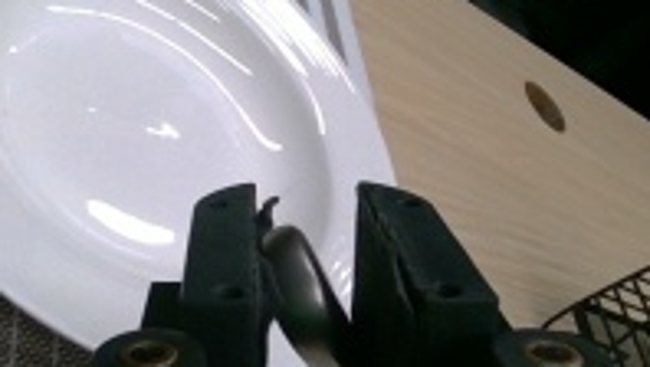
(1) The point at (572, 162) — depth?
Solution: 56.5 centimeters
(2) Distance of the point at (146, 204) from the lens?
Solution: 24.8 centimeters
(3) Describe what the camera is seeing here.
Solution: Two dark gripper jaws reach in from the bottom of the view, with a shiny metal object between them. Behind them is a glossy white plate, and to the right is a pale surface with a brown oval mark or hole. Part of a black mesh or wire item shows at the lower right.
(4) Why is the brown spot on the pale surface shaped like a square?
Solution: It isn't square; the brown spot looks oval.
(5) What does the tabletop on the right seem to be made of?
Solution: Light wood or wood-look laminate
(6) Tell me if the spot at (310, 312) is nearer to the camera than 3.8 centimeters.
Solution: no
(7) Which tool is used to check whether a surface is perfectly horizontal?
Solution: A spirit level
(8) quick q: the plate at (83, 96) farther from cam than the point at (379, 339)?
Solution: yes
